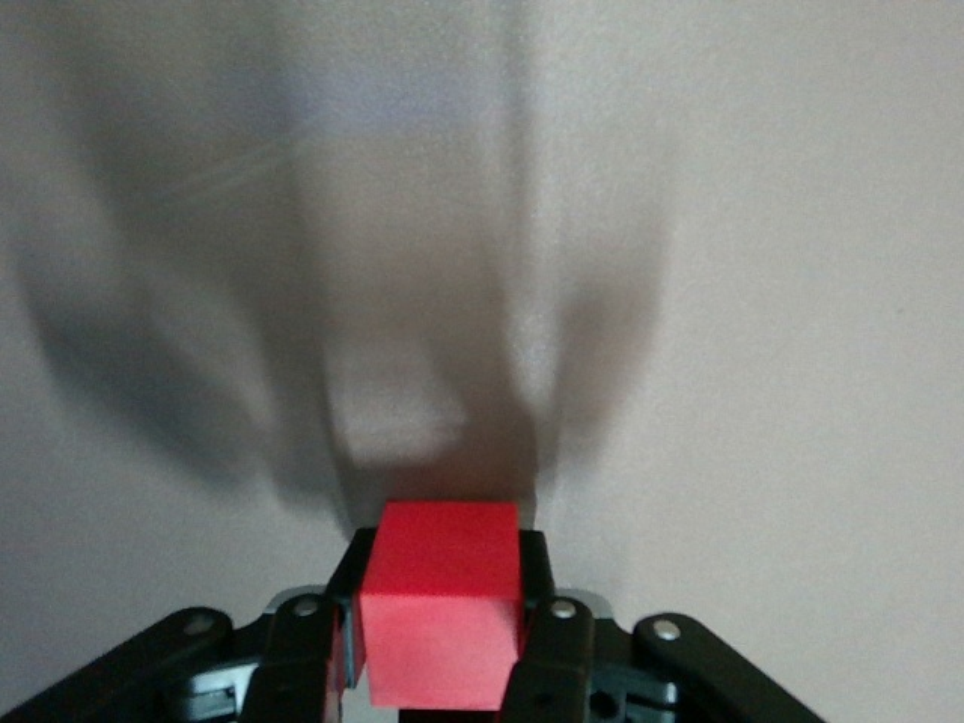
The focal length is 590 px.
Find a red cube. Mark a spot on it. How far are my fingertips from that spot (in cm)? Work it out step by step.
Where the fingertips would meet: pixel (449, 588), depth: about 16.4 cm
Red cube: pixel (445, 618), depth: about 12.9 cm
Ahead = object depth - fingertip depth = 12.9 - 16.4 = -3.5 cm
Right of the fingertips: about 0.1 cm
Down from the fingertips: about -0.7 cm
Straight-line distance = sqrt(ahead^2 + right^2 + down^2) = sqrt((-3.5)^2 + 0.1^2 + (-0.7)^2) = 3.6 cm
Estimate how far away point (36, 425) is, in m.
0.151
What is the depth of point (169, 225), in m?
0.130
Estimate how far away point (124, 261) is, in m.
0.133
